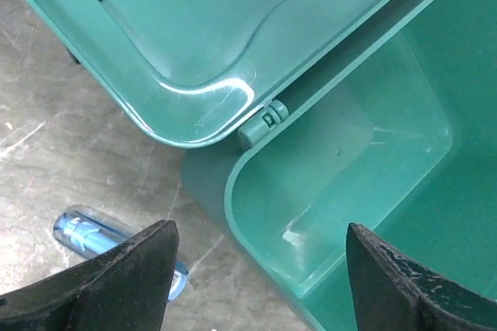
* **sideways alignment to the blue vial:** left by 11.3 cm
